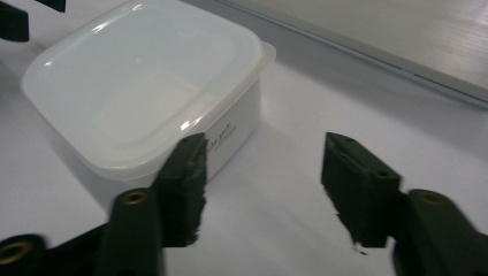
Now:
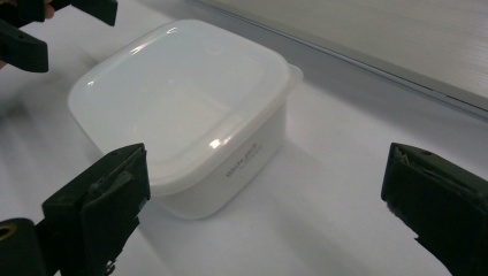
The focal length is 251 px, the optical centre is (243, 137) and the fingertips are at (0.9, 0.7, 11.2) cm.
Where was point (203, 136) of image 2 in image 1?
[173, 117]
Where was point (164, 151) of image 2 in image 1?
[132, 133]
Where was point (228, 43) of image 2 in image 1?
[198, 20]
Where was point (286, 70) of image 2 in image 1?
[258, 48]
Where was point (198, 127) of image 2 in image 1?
[167, 108]
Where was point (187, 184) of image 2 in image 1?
[157, 167]
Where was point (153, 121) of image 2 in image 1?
[119, 103]
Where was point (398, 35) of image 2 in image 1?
[371, 15]
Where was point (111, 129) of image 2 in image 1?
[73, 113]
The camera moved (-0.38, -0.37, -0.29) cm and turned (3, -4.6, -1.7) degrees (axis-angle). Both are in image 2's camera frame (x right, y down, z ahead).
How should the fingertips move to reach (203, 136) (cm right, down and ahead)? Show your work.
In image 1: (173, 117)
Lens distortion: small
Without the rotation = (173, 117) rotated by (-3, 4.6, 1.7) degrees = (195, 129)
Disparity in x = 195 - 203 = -8 px, too small to triangulate
Estimated depth ≈ 12.5 cm
Right of the camera = (x - centre x) * depth / focal length = (203 - 243) * 12.5 / 251 = -2.0 cm
Down from the camera = (y - centre y) * depth / focal length = (136 - 137) * 12.5 / 251 = 0.0 cm
Offset = (right, down, depth) - fingertips = (-2.0, 0.0, 12.5) - (0.9, 0.7, 11.2) = (-2.9, -0.7, 1.3) cm
Would the fingertips close on that exact spot? maybe
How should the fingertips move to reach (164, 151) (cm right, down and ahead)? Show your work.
In image 1: (132, 133)
Lens distortion: small
Without the rotation = (132, 133) rotated by (-3, 4.6, 1.7) degrees = (155, 143)
Disparity in x = 155 - 164 = -9 px, too small to triangulate
Estimated depth ≈ 12.3 cm
Right of the camera = (x - centre x) * depth / focal length = (164 - 243) * 12.3 / 251 = -3.9 cm
Down from the camera = (y - centre y) * depth / focal length = (151 - 137) * 12.3 / 251 = 0.7 cm
Offset = (right, down, depth) - fingertips = (-3.9, 0.7, 12.3) - (0.9, 0.7, 11.2) = (-4.8, 0.0, 1.1) cm
Would the fingertips close on that exact spot? maybe
